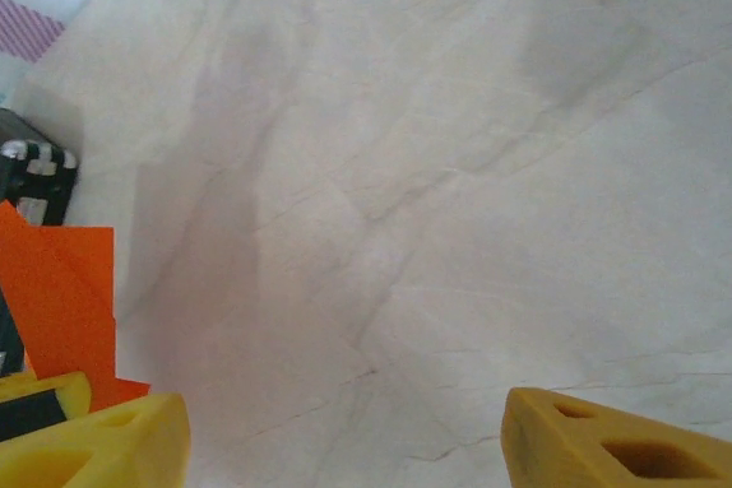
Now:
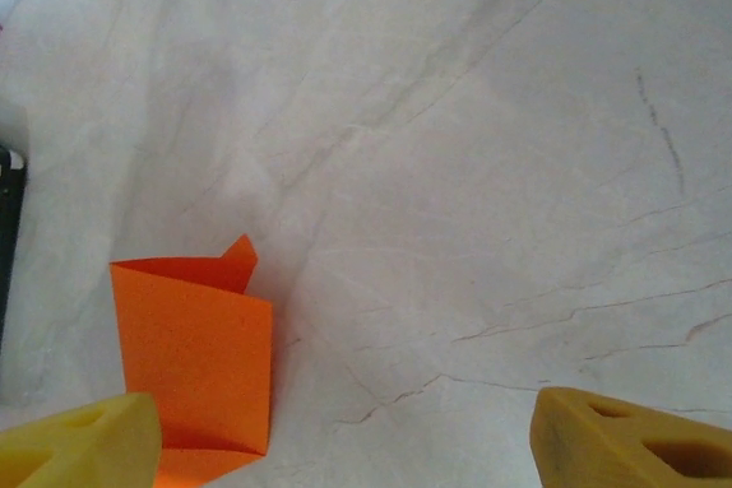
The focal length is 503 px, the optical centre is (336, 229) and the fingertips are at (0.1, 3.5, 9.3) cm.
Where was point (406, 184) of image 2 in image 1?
[505, 233]
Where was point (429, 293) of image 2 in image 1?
[522, 341]
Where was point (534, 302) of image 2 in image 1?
[638, 362]
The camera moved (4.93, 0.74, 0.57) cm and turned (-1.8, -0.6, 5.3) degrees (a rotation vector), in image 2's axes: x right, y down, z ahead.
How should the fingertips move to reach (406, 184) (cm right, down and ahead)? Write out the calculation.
Match in image 1: (505, 233)
Lens distortion: small
Corrected for the turn = (505, 233) rotated by (1.8, 0.6, -5.3) degrees = (510, 201)
Shift in x = 510 - 406 = 104 px
Pixels from centre = 510 - 336 = 174 px
Depth = (focal length · move right - pixels from centre · move ahead) / shift = (503 · 4.93 - 174 · 0.57) / 104 = (2479.79 - 99.18) / 104 = 2380.61 / 104 = 22.9 cm
Right of the camera = (x - centre x) · depth / focal length = (406 - 336) · 22.9 / 503 = 3.2 cm
Down from the camera = (y - centre y) · depth / focal length = (184 - 229) · 22.9 / 503 = -2.0 cm
From the fingertips = (right, down, depth) - fingertips = (3.2, -2.0, 22.9) - (0.1, 3.5, 9.3) = (3.1, -5.5, 13.6) cm
Between the fingers? no
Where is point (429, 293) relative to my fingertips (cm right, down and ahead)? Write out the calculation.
Match in image 1: (522, 341)
Lens distortion: small
Corrected for the turn = (522, 341) rotated by (1.8, 0.6, -5.3) degrees = (536, 307)
Shift in x = 536 - 429 = 107 px
Pixels from centre = 536 - 336 = 200 px
Depth = (focal length · move right - pixels from centre · move ahead) / shift = (503 · 4.93 - 200 · 0.57) / 107 = (2479.79 - 114) / 107 = 2365.79 / 107 = 22.1 cm
Right of the camera = (x - centre x) · depth / focal length = (429 - 336) · 22.1 / 503 = 4.1 cm
Down from the camera = (y - centre y) · depth / focal length = (293 - 229) · 22.1 / 503 = 2.8 cm
From the fingertips = (right, down, depth) - fingertips = (4.1, 2.8, 22.1) - (0.1, 3.5, 9.3) = (4.0, -0.7, 12.8) cm
Between the fingers? no
